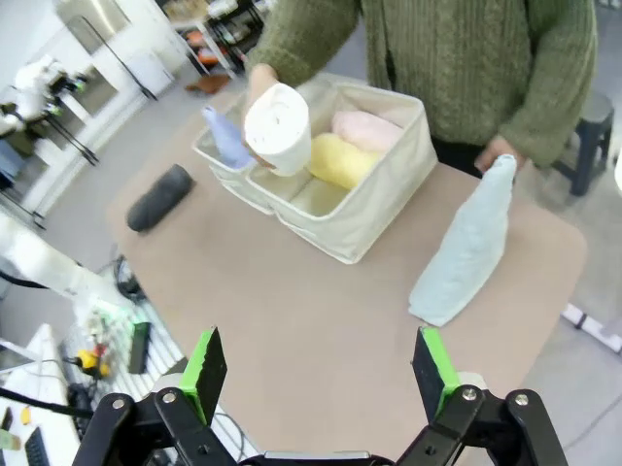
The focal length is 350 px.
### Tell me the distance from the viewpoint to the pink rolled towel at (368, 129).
About 64.7 cm.

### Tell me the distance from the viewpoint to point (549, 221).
About 49.9 cm.

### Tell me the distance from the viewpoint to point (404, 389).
About 47.0 cm.

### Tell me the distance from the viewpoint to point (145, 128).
About 339.0 cm.

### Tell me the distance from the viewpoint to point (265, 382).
About 55.5 cm.

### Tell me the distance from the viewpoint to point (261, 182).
About 65.4 cm.

